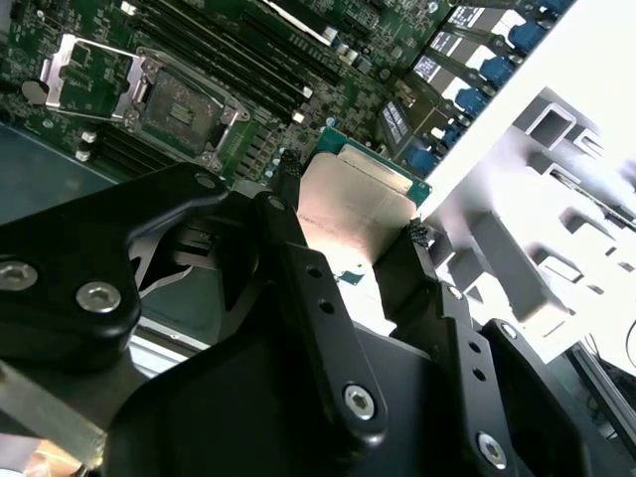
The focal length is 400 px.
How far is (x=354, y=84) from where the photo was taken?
328 millimetres

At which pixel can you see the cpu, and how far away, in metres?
[353, 205], 0.141 metres

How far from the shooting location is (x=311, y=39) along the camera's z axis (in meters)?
0.31

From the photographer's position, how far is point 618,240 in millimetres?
412

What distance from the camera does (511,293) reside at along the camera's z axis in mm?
322

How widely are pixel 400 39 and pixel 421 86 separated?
0.211ft

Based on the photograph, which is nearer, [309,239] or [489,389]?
[489,389]

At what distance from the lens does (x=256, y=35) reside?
1.014ft

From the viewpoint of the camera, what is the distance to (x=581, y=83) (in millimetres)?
337

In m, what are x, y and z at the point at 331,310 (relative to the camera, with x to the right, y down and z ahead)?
(0.003, 0.015, 0.079)

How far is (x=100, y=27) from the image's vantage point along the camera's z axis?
1.013ft

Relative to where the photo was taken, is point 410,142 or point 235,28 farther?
point 235,28

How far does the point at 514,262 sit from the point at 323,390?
12.85 inches

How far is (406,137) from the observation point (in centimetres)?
24.6

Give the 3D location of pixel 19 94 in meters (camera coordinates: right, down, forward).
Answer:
(-0.257, -0.123, 0.338)

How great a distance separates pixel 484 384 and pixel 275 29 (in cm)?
30.4

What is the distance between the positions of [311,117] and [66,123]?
22.1 centimetres

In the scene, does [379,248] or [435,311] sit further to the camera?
[379,248]
